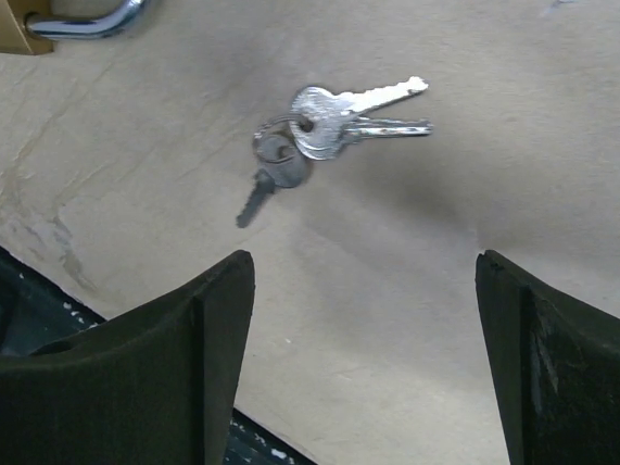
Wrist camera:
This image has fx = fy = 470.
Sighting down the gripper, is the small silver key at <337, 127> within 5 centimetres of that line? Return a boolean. true
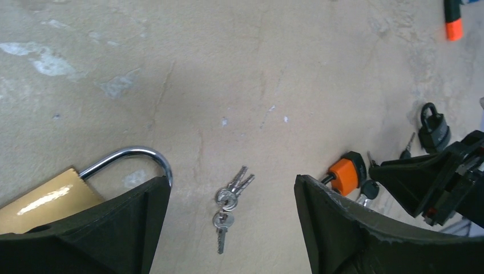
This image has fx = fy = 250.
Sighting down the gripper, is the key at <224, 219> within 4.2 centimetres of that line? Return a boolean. false
